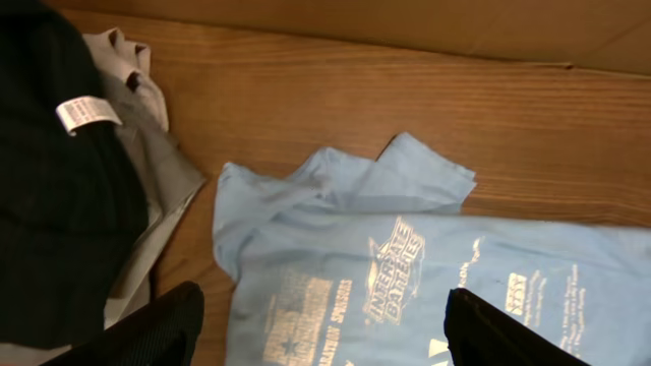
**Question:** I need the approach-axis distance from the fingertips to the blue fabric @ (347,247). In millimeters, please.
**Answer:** 208 millimeters.

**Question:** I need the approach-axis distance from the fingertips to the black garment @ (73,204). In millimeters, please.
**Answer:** 119 millimeters.

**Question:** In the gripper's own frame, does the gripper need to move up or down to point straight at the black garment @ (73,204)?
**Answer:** Down.

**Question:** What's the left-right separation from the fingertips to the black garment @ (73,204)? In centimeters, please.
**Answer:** 16.9 centimeters left.

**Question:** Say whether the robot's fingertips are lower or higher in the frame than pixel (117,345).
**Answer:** Higher.

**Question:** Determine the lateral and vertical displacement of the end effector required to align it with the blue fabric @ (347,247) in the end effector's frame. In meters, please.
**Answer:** 0.022 meters right; 0.139 meters down.

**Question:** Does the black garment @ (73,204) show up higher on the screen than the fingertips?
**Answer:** Yes.

